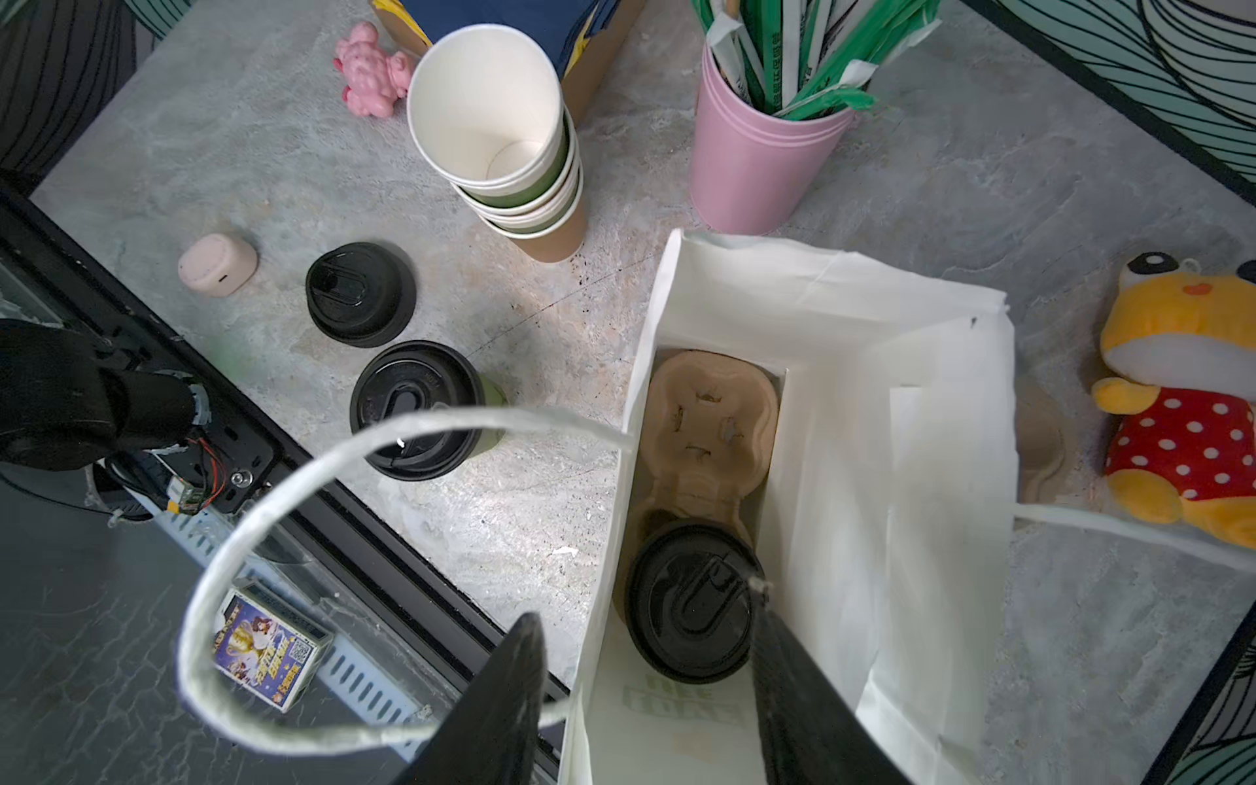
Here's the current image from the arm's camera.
Estimate the camera-relative 3D coordinates of the loose lid. Units: centimetres. Axes: x forward, y right, z down. Answer: (39.0, -25.5, -7.7)
Please state where the pulp carrier is relative to the camera as three numbers (x, y, z) in centimetres, using axes x forward, y right, z down. Answer: (36.1, 5.6, 2.2)
Give the position of the packed cup in the camera frame (x forward, y right, z down), in centimetres. Answer: (25.9, 2.8, 11.8)
